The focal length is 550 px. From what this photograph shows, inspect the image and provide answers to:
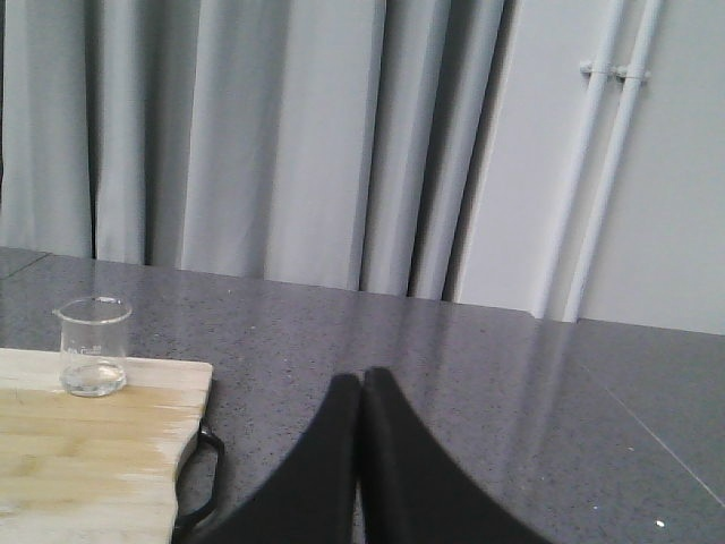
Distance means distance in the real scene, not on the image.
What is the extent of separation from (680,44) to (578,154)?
18.7 centimetres

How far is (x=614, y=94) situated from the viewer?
736 mm

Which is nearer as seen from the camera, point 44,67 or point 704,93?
point 44,67

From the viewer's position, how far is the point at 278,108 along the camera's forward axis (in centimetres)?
75.1

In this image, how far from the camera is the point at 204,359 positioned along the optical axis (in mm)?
526

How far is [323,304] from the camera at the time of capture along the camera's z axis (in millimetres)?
720

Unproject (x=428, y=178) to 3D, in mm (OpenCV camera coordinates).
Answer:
(88, -116, 788)

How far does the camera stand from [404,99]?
0.735 metres

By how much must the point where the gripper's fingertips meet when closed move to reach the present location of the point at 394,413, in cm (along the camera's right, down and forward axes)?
(0.4, -0.6, -2.3)

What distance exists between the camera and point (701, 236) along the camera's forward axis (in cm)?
80.6

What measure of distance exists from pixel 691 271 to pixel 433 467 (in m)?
0.876

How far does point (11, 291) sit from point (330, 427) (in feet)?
2.114

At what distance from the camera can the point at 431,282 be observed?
0.810m

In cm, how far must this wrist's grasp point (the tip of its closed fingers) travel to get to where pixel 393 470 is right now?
4.0

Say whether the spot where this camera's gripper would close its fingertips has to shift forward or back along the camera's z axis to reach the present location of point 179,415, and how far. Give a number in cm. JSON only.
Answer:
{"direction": "forward", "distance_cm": 28.1}

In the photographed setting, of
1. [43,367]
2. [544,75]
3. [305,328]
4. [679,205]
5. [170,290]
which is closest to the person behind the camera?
[43,367]

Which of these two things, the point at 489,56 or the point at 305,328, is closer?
the point at 305,328

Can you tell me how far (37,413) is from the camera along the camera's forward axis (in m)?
0.377

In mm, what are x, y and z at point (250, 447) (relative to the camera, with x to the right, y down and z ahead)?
(-84, 136, 405)

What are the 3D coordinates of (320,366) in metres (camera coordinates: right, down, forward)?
(-0.046, 0.105, 0.547)

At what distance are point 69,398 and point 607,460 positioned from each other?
422mm

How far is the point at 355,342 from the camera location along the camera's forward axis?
24.37 inches

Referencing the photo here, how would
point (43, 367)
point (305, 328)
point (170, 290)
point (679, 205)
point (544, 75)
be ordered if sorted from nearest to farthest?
point (43, 367) < point (305, 328) < point (170, 290) < point (544, 75) < point (679, 205)

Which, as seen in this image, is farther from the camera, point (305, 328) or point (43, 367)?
point (305, 328)

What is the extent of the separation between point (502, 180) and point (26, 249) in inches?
25.49

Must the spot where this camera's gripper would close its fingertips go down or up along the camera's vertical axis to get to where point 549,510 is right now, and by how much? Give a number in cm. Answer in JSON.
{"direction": "down", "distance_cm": 14.3}

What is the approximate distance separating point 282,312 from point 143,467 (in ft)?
1.112
